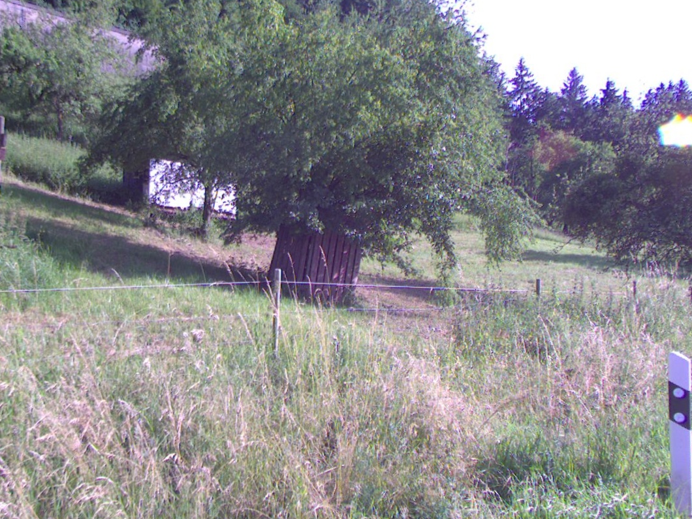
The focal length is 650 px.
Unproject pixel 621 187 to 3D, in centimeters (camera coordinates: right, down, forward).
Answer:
(887, -223, 2294)

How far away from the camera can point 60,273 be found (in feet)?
25.5

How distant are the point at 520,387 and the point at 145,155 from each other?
1537 centimetres

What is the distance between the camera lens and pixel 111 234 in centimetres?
1463

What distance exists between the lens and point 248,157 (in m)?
12.3

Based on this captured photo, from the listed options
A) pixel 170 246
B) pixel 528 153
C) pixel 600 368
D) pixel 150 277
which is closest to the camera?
pixel 600 368

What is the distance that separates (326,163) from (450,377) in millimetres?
6121

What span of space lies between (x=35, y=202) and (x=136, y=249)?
460 cm

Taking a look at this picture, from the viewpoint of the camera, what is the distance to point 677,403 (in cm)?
784

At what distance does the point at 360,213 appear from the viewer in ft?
39.4

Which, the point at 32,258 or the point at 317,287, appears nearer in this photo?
the point at 32,258

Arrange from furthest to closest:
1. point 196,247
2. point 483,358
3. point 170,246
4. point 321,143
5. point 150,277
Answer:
point 196,247, point 170,246, point 321,143, point 150,277, point 483,358

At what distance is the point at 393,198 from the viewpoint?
38.2 ft

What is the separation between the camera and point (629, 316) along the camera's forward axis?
11.4 metres

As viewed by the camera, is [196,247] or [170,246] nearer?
[170,246]

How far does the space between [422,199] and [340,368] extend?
7214mm

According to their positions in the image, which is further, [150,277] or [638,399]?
[150,277]

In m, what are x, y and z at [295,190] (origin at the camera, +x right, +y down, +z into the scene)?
(-1.06, -1.36, 13.28)

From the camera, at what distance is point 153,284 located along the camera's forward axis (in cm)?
940

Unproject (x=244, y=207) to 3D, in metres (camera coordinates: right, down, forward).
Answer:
(-2.10, -1.03, 13.19)

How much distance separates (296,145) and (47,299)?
5751 millimetres

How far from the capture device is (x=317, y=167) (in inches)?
480

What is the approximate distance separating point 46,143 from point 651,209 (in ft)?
81.6
